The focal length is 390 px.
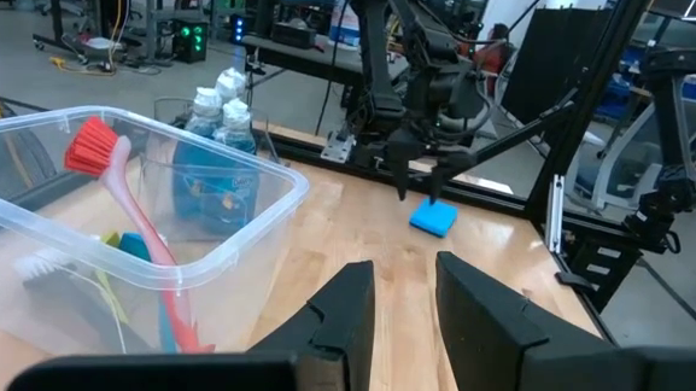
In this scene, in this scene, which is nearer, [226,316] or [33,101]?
[226,316]

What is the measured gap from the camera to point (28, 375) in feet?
0.12

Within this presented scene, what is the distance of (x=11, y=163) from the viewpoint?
0.34 metres

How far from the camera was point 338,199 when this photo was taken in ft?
2.21

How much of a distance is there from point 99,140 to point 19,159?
0.06 meters

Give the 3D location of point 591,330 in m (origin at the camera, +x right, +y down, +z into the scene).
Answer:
(0.319, 0.176, 0.493)

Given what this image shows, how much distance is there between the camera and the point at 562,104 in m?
0.68

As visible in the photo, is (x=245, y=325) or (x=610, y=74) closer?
(x=245, y=325)

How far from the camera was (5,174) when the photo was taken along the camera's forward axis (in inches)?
13.55

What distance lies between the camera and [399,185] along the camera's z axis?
0.68m

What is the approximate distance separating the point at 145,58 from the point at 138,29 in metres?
0.43

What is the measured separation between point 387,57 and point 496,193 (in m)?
0.36

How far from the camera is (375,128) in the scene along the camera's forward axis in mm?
726

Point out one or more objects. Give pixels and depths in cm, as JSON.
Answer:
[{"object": "sponge", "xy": [433, 219], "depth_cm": 65.3}]

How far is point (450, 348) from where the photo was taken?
0.09 meters

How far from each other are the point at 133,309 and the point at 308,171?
0.51 metres

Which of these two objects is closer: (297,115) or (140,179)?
(140,179)

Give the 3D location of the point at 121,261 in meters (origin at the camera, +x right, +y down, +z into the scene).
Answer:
(-0.125, 0.036, 0.219)
